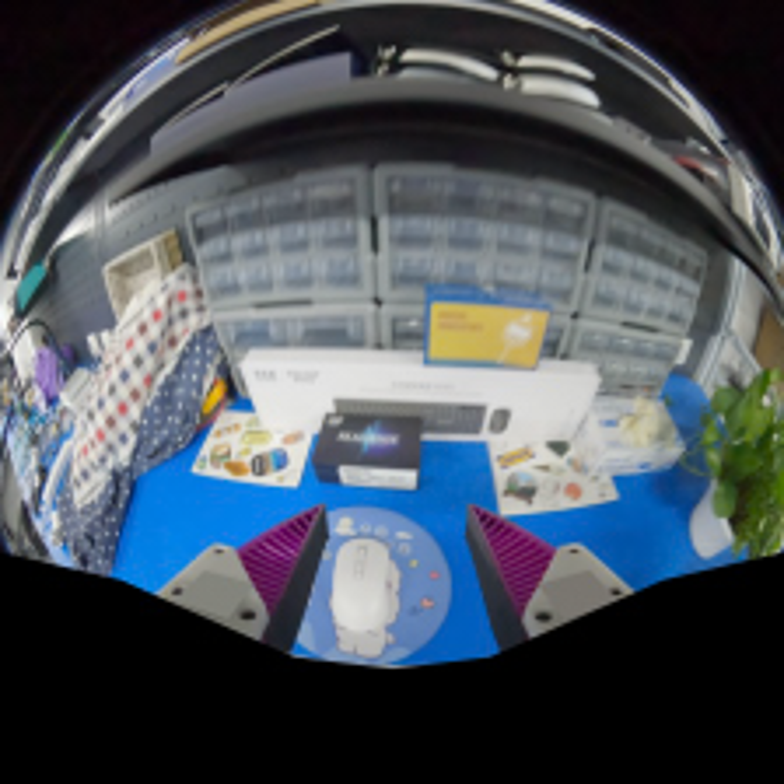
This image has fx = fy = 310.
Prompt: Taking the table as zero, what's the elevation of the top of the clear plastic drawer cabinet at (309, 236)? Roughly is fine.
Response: approx. 37cm

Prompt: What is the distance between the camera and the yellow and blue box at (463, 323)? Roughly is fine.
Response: approx. 34cm

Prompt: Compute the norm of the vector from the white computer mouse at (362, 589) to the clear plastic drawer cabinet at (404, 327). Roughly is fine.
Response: approx. 35cm

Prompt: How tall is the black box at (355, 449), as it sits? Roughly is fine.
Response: approx. 5cm

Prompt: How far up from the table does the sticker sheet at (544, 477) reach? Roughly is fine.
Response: approx. 5cm

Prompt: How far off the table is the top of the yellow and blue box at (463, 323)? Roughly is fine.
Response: approx. 24cm

